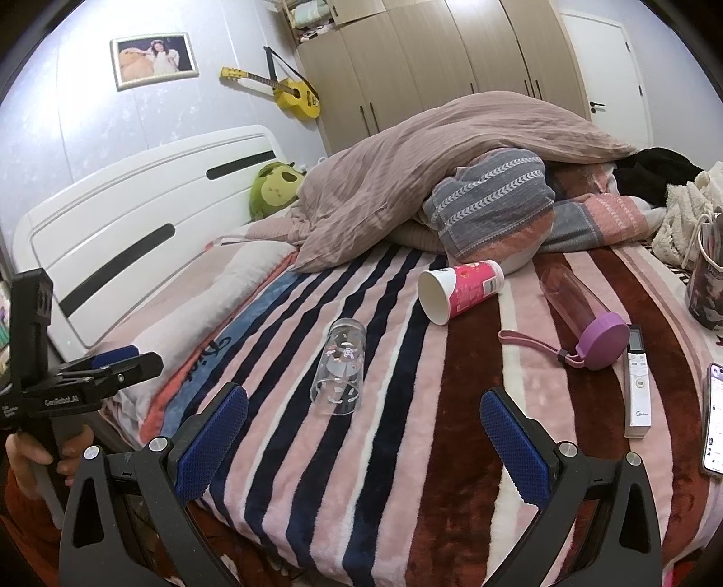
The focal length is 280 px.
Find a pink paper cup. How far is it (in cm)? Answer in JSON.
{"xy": [448, 292], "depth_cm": 35.6}
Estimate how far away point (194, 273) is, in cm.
78.3
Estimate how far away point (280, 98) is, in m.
1.48
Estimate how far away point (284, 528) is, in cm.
22.3
